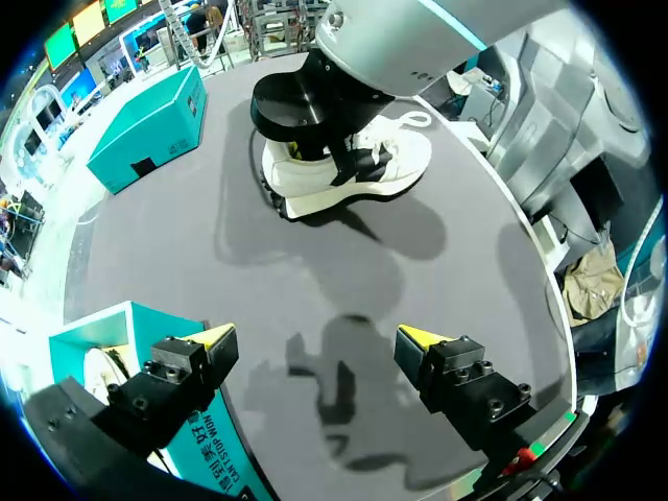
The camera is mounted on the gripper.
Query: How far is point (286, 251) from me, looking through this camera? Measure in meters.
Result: ~0.308 meters
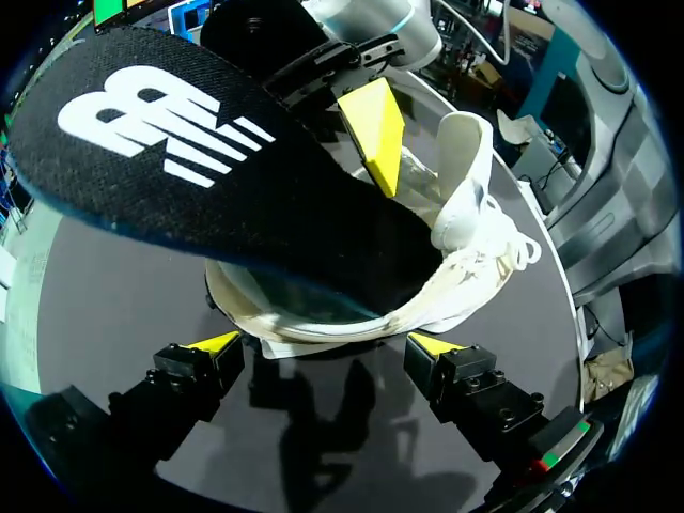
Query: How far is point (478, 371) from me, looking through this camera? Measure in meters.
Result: ~0.065 meters
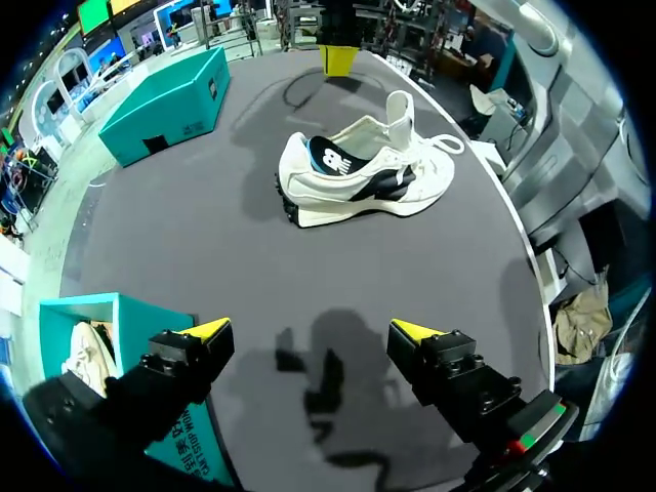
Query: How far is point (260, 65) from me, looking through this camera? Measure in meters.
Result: ~0.591 meters
